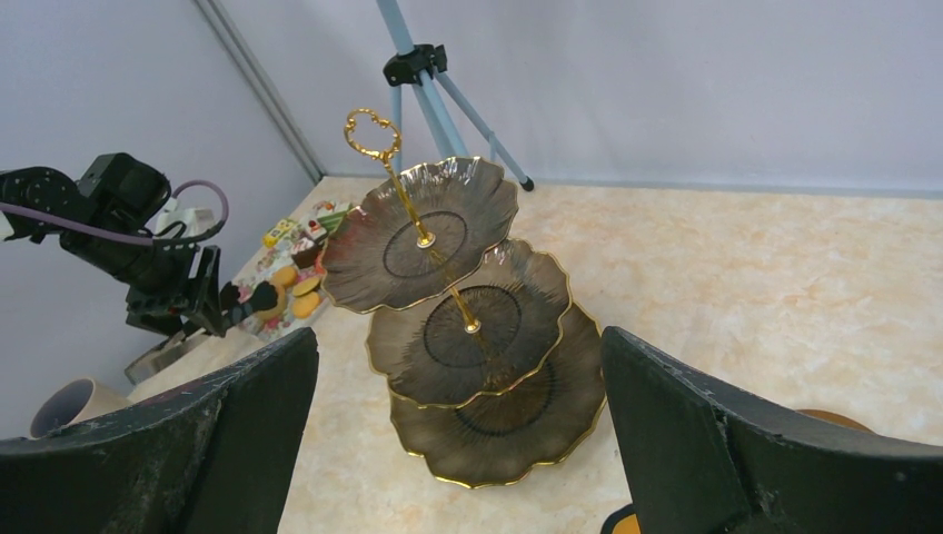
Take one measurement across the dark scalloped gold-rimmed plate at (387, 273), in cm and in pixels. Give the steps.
Actual span ≈ 16.6 cm
Edge pixels: (329, 295), (503, 175)
Apparent span = √((503 - 329)² + (295 - 175)²) = 211 px
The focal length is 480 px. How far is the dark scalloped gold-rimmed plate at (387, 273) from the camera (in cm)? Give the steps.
Distance from the camera = focal length · actual span / apparent span = 480 · 16.6 / 211 = 37.8 cm
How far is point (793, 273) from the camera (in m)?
0.54
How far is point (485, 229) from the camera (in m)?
0.37
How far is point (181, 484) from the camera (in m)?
0.08
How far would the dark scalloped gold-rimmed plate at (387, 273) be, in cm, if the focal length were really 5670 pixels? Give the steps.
Distance from the camera = focal length · actual span / apparent span = 5670 · 16.6 / 211 = 446.1 cm
